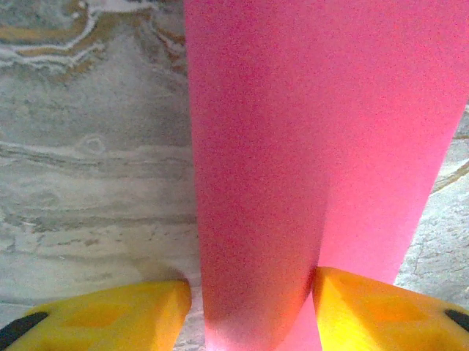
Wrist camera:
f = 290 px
**Question:** what's the side-to-side gap from the fingers to the pink sheet at (327, 102)
Answer in a sentence.
**Answer:** Seen from the wrist camera, the pink sheet at (327, 102) is offset from the fingertips by 20 mm right.

**Question:** Depth reading at the pink sheet at (327, 102)? Answer in a sentence.
**Answer:** By my estimate, the pink sheet at (327, 102) is 68 mm from the camera.

